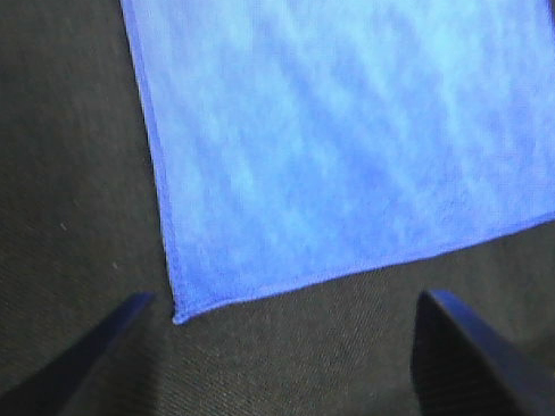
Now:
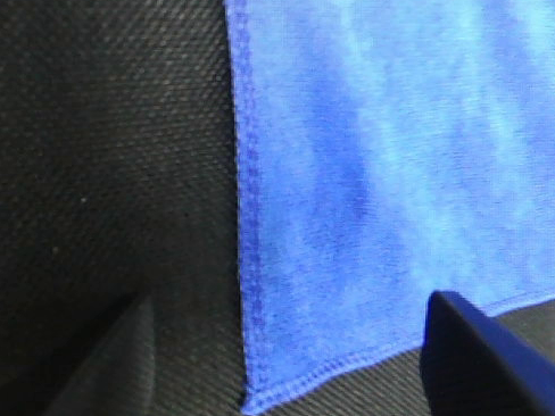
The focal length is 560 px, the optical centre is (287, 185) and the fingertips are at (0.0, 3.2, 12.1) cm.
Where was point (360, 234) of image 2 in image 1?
[236, 220]
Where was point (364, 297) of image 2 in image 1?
[245, 258]
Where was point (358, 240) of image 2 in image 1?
[236, 224]
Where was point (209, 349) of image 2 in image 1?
[153, 293]
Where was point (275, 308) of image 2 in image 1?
[188, 263]
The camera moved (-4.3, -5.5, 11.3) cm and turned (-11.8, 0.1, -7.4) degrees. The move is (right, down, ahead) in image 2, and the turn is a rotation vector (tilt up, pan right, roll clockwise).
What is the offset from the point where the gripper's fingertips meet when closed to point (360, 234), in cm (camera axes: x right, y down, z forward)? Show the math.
Match in image 1: (236, 220)
Lens distortion: small
Without the rotation = (236, 220) rotated by (11.8, -0.1, 7.4) degrees = (238, 97)
Shift in y = 97 − 234 = -137 px
Pixels from centre = 97 − 185 = -88 px
Depth = (focal length × move down − pixels from centre × move ahead) / shift = (560 × (-5.5) − (-88) × 11.3) / (-137) = (-3080 − (-994.4)) / (-137) = -2085.6 / (-137) = 15.2 cm
Right of the camera = (x − centre x) × depth / focal length = (360 − 287) × 15.2 / 560 = 2.0 cm
Down from the camera = (y − centre y) × depth / focal length = (234 − 185) × 15.2 / 560 = 1.3 cm
From the fingertips = (right, down, depth) − fingertips = (2.0, 1.3, 15.2) − (0.0, 3.2, 12.1) = (2.0, -1.9, 3.1) cm
Between the fingers? no
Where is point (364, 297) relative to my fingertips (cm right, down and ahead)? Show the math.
Match in image 1: (245, 258)
Lens distortion: small
Without the rotation = (245, 258) rotated by (11.8, -0.1, 7.4) degrees = (243, 136)
Shift in y = 136 − 297 = -161 px
Pixels from centre = 136 − 185 = -49 px
Depth = (focal length × move down − pixels from centre × move ahead) / shift = (560 × (-5.5) − (-49) × 11.3) / (-161) = (-3080 − (-553.7)) / (-161) = -2526.3 / (-161) = 15.7 cm
Right of the camera = (x − centre x) × depth / focal length = (364 − 287) × 15.7 / 560 = 2.2 cm
Down from the camera = (y − centre y) × depth / focal length = (297 − 185) × 15.7 / 560 = 3.1 cm
From the fingertips = (right, down, depth) − fingertips = (2.2, 3.1, 15.7) − (0.0, 3.2, 12.1) = (2.2, -0.1, 3.6) cm
Between the fingers? no
